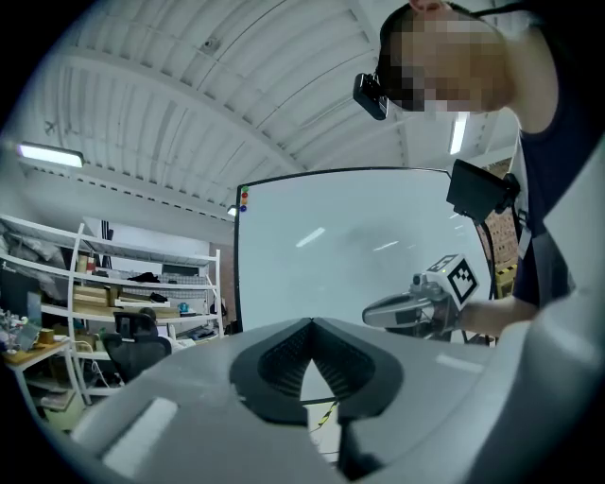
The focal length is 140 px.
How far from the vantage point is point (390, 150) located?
5.619ft

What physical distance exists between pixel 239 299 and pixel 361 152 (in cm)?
223.0

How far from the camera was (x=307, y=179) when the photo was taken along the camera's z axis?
0.584m

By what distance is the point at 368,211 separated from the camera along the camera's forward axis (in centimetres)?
52.7

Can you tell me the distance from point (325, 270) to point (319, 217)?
19.7 cm

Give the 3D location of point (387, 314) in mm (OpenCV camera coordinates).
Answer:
(114, 97, 177)

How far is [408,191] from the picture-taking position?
547 mm

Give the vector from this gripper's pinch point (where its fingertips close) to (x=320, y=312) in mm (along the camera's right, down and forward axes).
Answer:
(37, 160, 324)

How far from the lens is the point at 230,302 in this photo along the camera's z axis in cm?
455.1

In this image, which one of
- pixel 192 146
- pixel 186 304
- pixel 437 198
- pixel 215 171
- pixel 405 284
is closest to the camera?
pixel 405 284

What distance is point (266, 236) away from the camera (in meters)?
0.516

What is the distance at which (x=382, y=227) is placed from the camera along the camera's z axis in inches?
19.85

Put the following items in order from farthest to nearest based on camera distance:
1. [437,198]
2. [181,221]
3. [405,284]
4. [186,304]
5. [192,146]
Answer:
[181,221], [186,304], [192,146], [437,198], [405,284]

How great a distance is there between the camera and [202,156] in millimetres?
1360

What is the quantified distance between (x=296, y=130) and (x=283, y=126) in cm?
16.1

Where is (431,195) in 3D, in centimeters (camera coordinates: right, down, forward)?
(59.5, -24.3, 53.6)

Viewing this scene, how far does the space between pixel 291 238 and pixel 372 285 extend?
32.4 centimetres

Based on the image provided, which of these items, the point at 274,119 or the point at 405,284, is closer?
the point at 405,284

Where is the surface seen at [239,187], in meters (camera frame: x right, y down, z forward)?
(-0.305, -0.265, 0.589)

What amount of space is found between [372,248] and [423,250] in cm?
22.1

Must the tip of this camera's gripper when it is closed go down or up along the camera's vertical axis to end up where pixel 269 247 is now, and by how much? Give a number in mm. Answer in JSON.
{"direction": "up", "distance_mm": 49}

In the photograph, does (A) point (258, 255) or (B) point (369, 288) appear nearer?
(B) point (369, 288)

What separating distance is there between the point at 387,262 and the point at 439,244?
27.0cm

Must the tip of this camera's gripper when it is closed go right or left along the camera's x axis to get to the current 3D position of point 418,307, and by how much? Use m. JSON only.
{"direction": "right", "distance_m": 0.146}

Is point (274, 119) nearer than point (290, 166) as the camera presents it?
Yes

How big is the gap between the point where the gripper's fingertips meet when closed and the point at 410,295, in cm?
19.9

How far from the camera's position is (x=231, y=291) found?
182.79 inches
